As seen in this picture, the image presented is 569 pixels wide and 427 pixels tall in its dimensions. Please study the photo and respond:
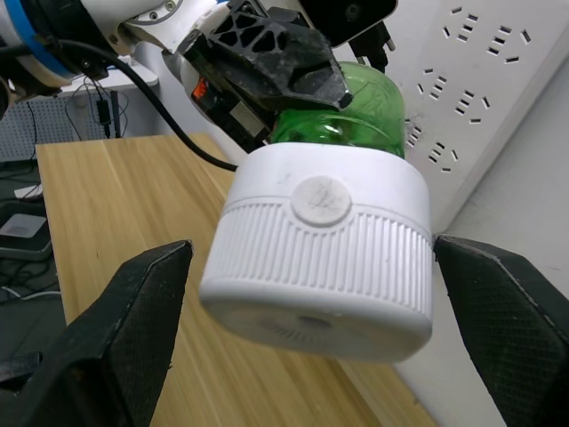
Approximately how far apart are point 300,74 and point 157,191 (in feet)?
1.520

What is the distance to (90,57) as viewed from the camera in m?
0.218

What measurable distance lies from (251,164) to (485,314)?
0.066 metres

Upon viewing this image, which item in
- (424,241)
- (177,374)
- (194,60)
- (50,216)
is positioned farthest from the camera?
(50,216)

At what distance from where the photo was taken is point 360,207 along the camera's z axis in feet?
0.251

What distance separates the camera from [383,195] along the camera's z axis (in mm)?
80

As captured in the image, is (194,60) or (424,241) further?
(194,60)

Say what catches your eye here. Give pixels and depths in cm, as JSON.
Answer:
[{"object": "green liquid bottle", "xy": [360, 110], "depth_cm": 10.3}]

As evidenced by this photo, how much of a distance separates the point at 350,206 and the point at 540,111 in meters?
0.227

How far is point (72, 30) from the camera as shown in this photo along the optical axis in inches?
8.14

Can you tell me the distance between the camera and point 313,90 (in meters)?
0.104

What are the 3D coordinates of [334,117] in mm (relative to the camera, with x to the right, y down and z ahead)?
(14, -28, 102)

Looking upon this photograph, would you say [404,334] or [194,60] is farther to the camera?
[194,60]

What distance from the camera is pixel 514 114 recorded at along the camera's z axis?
0.217m

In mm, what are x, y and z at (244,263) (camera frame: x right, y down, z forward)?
(-9, 11, 75)

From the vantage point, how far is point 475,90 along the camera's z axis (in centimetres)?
23.2

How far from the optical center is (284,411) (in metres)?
0.317

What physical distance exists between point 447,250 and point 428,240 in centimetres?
1.1
